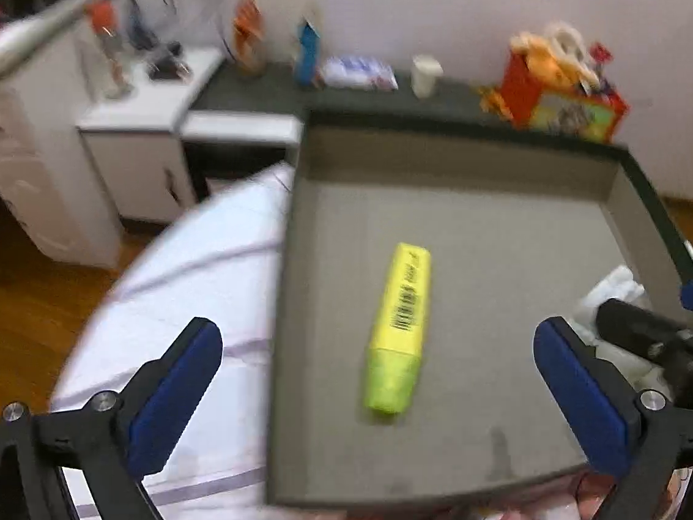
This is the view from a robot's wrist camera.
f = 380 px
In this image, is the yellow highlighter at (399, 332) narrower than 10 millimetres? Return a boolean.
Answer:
False
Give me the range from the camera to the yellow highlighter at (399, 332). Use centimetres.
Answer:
Approximately 19.2 centimetres.
